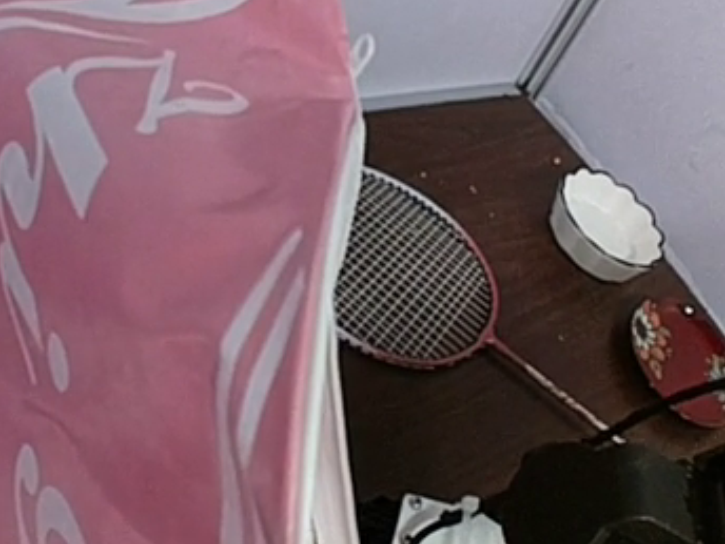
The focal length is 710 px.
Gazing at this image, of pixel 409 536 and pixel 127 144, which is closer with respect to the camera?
pixel 127 144

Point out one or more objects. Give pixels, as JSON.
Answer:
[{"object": "white ruffled cup", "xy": [603, 224]}, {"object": "striped cover", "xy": [98, 302]}]

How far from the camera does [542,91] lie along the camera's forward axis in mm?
968

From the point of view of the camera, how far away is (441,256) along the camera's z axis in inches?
25.66

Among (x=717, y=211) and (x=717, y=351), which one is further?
(x=717, y=211)

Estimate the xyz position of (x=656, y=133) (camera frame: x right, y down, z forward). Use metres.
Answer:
(0.381, -0.172, 0.851)

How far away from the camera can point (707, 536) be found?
0.290 metres

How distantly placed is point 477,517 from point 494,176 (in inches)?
19.16

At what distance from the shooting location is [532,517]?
0.288m

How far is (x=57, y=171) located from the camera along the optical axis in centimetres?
24.0

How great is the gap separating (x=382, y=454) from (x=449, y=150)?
385mm

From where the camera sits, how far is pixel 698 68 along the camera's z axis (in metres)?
0.780

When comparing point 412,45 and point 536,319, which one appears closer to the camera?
point 536,319

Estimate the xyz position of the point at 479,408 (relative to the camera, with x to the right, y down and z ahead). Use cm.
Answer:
(9.6, 11.1, 57.0)

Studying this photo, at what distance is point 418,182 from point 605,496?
1.602 ft

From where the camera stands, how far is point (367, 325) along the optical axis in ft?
1.873

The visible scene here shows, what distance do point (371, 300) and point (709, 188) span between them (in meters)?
0.493

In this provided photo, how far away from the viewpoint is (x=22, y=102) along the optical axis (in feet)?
0.829
